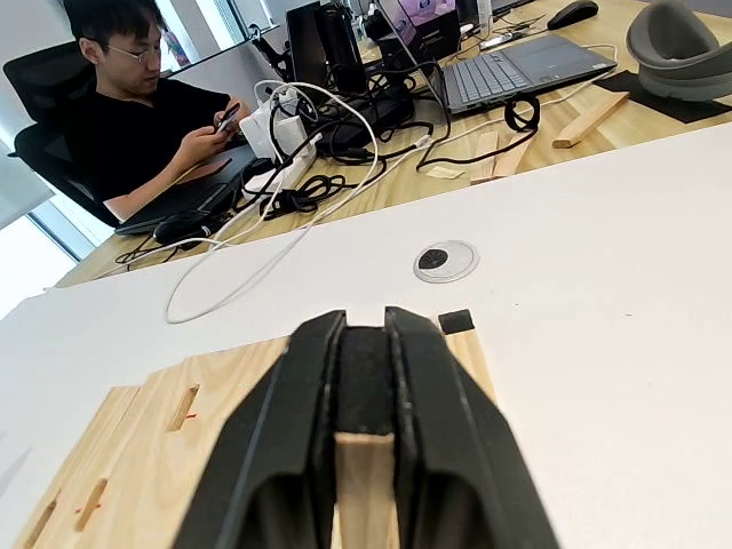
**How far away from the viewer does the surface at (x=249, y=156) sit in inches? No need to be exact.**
about 30 inches

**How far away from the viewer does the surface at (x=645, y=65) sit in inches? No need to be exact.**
about 15 inches

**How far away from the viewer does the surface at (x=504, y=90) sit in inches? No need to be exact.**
about 22 inches

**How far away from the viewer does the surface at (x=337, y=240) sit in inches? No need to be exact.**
about 16 inches

